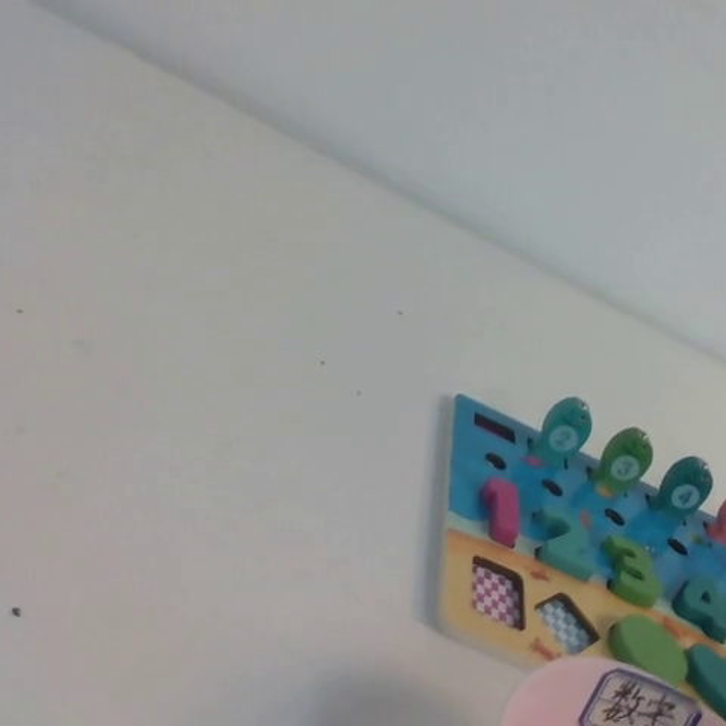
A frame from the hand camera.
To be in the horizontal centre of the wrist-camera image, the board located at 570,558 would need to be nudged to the left.
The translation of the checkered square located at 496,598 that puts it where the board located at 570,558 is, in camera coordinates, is 33 mm right, 9 mm up and 32 mm forward.
